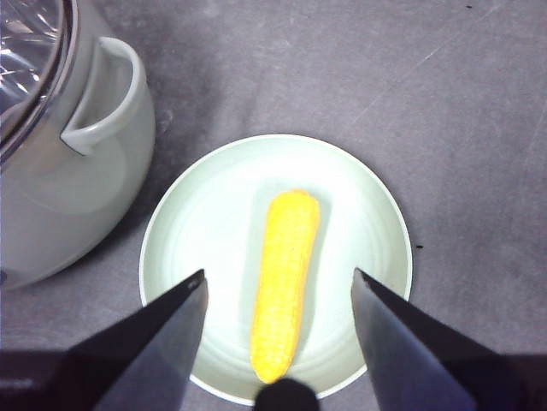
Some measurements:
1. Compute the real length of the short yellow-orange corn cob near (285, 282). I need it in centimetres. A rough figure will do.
14 centimetres.
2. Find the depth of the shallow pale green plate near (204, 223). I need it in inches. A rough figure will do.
13 inches.
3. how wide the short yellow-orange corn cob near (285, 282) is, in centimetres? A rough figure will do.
3 centimetres.
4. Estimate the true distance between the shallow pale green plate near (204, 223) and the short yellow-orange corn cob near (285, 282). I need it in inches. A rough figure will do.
4 inches.
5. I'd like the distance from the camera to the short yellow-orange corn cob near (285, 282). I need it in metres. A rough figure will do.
0.26 metres.
